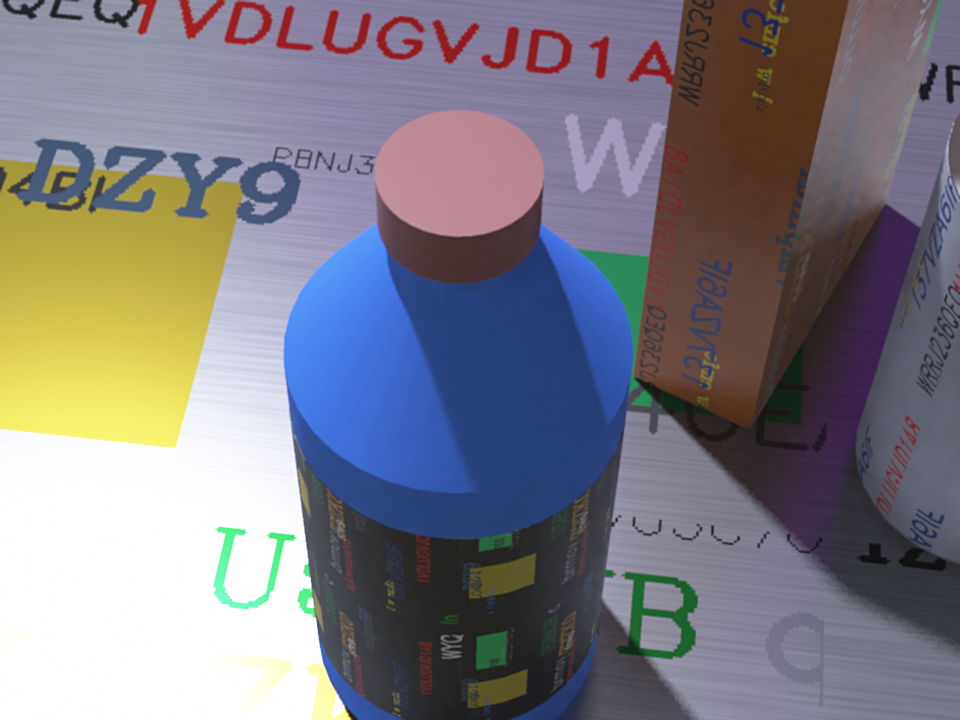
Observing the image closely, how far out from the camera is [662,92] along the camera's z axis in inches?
22.60

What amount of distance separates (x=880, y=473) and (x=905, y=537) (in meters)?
0.02

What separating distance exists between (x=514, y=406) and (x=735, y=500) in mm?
157

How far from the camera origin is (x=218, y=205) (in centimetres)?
54.4

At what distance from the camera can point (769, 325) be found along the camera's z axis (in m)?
0.46

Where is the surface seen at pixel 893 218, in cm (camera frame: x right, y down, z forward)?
(12.2, -4.2, 54.5)

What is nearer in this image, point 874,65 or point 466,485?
point 466,485

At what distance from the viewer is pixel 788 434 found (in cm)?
49.9

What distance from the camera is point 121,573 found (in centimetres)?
47.1

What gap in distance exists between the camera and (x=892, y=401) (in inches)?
17.81

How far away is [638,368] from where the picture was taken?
1.655 feet

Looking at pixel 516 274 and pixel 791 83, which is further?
pixel 791 83

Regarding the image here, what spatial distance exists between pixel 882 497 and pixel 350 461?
0.584ft

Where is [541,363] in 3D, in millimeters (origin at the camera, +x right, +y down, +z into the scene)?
(11, 1, 344)

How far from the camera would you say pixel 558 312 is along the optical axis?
34.6 centimetres

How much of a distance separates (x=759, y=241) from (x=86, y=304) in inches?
7.69

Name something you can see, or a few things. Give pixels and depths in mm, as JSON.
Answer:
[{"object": "bottle", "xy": [457, 436], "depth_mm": 344}]

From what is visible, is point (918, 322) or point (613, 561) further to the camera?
point (613, 561)
